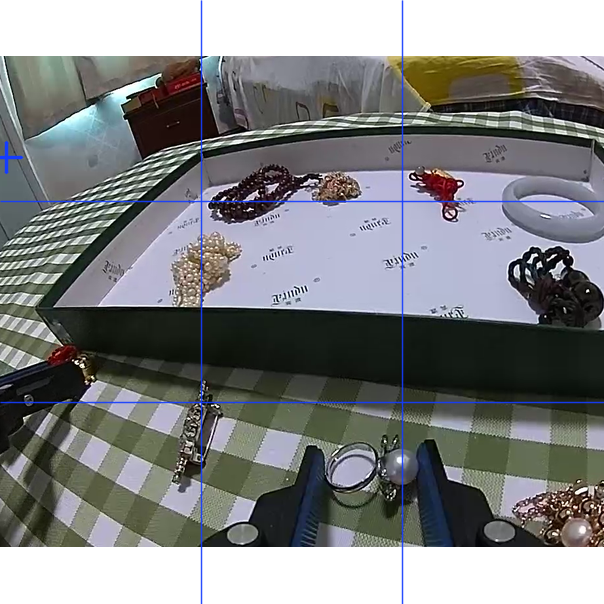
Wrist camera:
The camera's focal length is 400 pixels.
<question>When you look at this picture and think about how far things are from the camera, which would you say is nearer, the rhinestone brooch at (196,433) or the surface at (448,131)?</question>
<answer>The rhinestone brooch at (196,433).</answer>
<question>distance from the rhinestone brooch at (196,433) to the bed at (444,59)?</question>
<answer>56 cm.</answer>
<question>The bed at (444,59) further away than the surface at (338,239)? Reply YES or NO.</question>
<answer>YES.</answer>
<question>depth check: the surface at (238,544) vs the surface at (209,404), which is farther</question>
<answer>The surface at (209,404).</answer>
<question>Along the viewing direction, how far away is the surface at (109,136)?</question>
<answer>216 cm.</answer>
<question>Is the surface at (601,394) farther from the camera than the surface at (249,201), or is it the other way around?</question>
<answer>The surface at (249,201).</answer>
